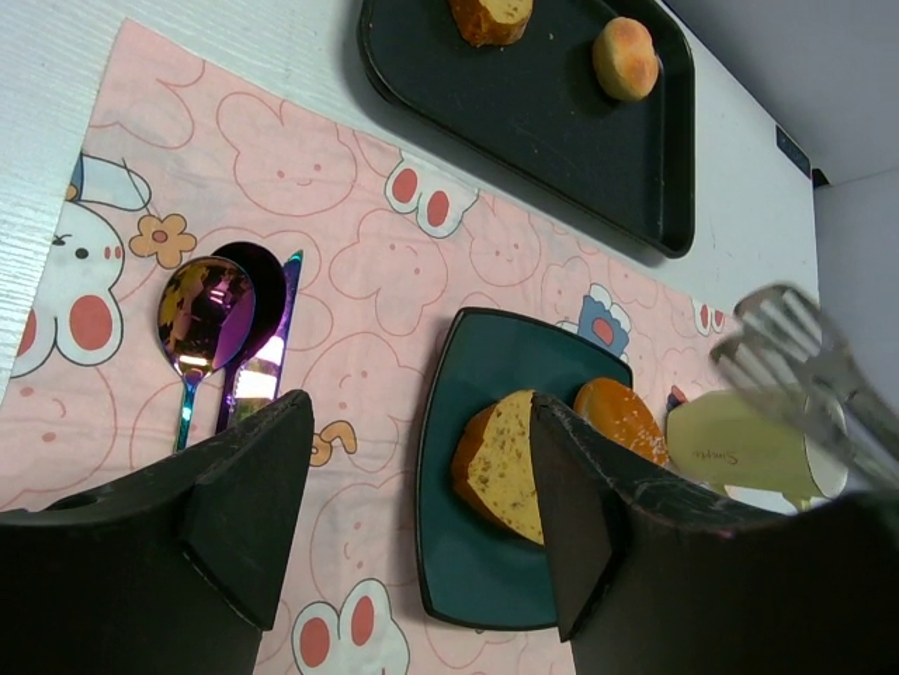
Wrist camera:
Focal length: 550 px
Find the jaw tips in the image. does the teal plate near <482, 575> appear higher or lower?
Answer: Lower
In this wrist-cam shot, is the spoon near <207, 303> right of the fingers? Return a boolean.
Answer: False
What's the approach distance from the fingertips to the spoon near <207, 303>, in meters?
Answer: 0.072 meters
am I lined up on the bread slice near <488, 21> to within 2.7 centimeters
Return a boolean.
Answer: False
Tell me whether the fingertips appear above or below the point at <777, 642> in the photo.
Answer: Above
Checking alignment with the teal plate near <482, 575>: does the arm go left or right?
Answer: Right
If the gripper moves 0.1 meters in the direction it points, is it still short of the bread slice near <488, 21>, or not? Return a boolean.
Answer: True
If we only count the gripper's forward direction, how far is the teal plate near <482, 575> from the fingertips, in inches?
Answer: 0.5 inches
